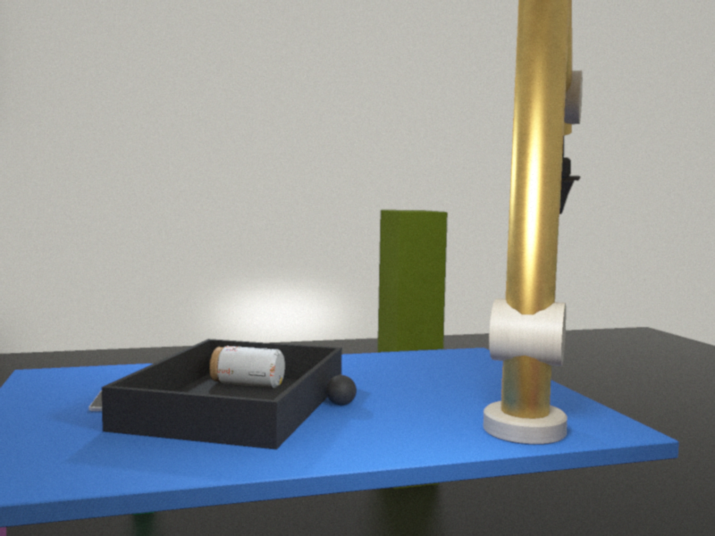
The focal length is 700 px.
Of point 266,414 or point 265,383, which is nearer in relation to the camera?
point 266,414

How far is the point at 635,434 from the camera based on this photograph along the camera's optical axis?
3.859ft

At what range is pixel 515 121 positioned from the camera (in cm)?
113.2

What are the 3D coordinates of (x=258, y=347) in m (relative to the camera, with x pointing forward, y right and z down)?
(1.491, -0.210, 0.168)

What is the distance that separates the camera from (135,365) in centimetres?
158.1

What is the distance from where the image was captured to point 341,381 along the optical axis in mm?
1290

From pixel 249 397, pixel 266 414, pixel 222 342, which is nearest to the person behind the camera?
pixel 266 414

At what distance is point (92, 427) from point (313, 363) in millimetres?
464

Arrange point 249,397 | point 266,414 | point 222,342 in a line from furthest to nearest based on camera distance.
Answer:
1. point 222,342
2. point 249,397
3. point 266,414

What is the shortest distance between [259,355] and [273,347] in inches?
3.75

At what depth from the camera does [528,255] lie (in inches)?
44.04

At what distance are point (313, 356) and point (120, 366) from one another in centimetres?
45.2

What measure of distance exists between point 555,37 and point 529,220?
11.28 inches

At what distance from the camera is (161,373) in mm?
1310

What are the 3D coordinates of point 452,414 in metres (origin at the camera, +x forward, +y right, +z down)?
(1.270, 0.172, 0.264)

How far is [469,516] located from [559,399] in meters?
1.572

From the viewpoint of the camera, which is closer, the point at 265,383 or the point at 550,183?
the point at 550,183

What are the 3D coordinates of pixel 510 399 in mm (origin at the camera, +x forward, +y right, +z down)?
(1151, 251, 216)

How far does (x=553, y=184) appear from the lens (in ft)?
3.654

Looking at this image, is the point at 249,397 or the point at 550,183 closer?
the point at 550,183

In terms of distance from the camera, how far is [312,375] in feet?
4.110

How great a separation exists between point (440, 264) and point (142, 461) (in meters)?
2.066

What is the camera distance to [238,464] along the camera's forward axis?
1.020 m
